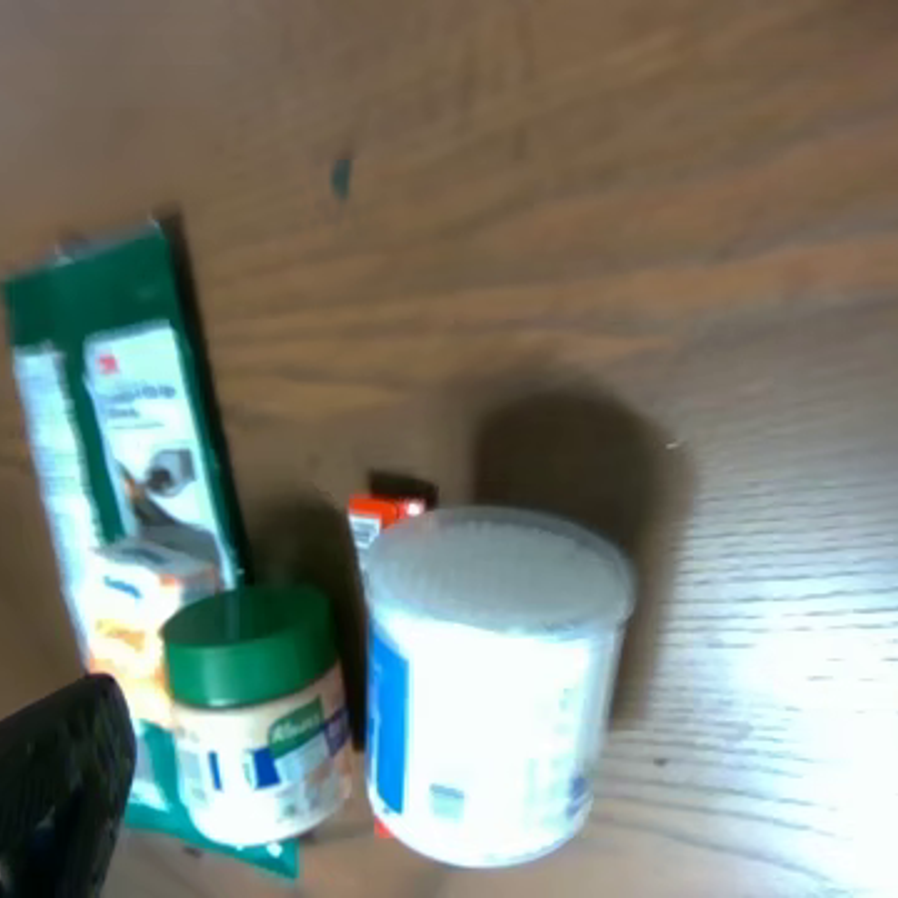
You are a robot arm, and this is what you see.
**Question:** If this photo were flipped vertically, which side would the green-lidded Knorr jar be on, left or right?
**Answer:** left

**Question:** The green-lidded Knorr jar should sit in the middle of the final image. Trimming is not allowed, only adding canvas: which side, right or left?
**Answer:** left

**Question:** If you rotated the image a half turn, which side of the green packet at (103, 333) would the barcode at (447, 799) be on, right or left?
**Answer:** left

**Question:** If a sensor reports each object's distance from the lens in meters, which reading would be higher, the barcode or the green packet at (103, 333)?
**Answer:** the green packet

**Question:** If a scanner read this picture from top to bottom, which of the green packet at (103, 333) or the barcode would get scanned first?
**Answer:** the green packet

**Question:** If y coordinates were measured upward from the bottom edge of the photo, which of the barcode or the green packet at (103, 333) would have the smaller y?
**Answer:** the barcode

